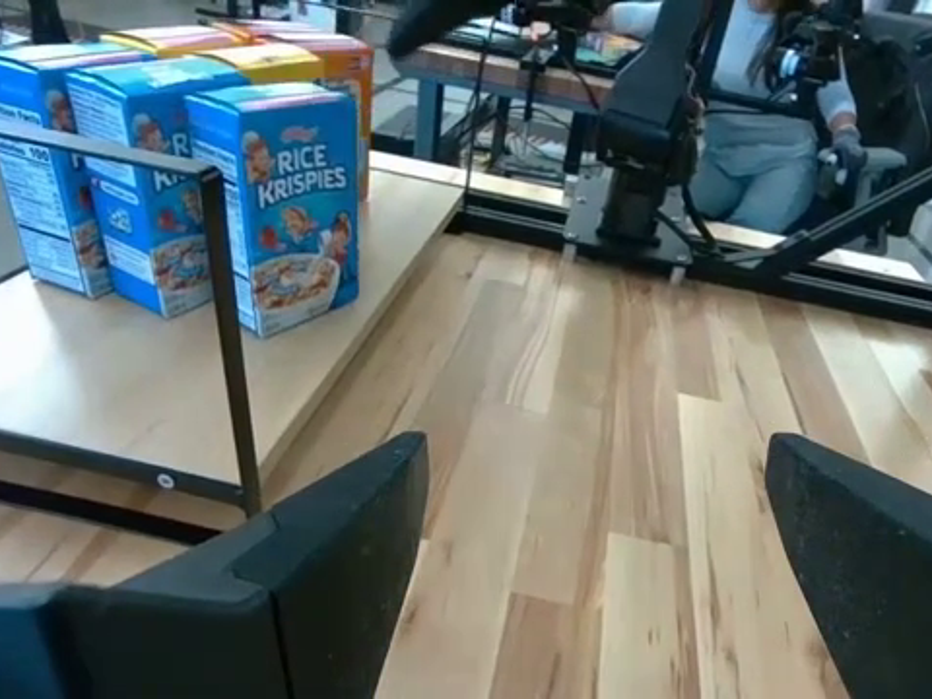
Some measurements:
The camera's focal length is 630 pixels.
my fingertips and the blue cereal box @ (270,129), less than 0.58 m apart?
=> Yep
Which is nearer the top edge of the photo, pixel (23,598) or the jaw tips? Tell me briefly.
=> The jaw tips are nearer the top of the photo than pixel (23,598).
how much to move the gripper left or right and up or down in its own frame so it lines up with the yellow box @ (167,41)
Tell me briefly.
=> It's 0.235 m to the left and 0.104 m up.
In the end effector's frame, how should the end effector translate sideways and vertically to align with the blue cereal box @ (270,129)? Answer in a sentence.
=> The gripper should go 0.147 m to the left and 0.055 m up.
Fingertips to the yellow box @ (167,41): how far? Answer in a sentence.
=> Right now, the yellow box @ (167,41) is 0.401 m from the gripper tips.
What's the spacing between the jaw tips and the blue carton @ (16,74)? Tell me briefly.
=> The blue carton @ (16,74) sits 0.346 m from the gripper's fingertips.
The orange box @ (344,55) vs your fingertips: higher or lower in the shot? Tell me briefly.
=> The orange box @ (344,55) is higher in the shot.
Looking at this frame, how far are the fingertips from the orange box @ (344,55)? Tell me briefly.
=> The orange box @ (344,55) sits 0.430 m from the gripper's fingertips.
